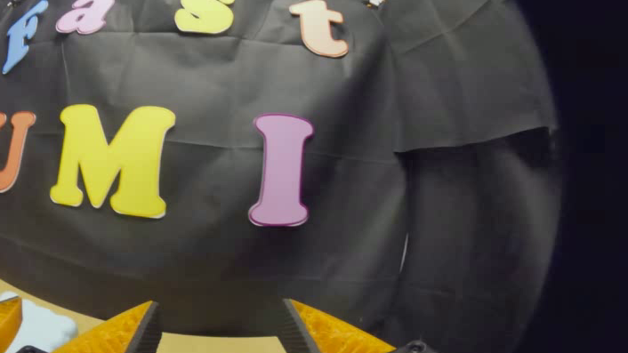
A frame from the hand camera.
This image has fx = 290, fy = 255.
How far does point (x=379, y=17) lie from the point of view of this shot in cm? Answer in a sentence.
Its depth is about 103.3 centimetres.
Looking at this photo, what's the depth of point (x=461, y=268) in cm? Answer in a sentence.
It's roughly 77.3 centimetres from the lens.
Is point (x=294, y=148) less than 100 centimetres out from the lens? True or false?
true
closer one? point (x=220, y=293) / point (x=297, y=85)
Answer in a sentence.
Point (x=220, y=293) sits closer.
